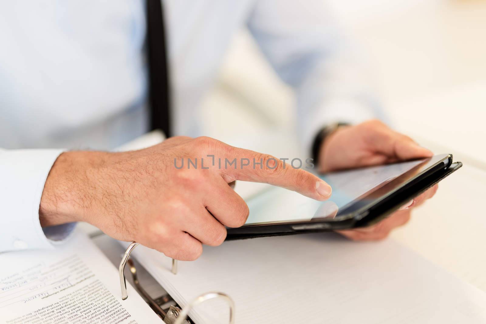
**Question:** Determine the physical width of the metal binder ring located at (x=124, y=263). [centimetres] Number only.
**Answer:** 3.8

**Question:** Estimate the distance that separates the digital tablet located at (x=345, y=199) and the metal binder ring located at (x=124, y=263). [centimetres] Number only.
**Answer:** 18.1

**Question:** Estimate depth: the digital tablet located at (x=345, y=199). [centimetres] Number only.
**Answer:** 43.0

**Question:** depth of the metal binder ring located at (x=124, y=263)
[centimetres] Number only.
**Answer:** 41.1

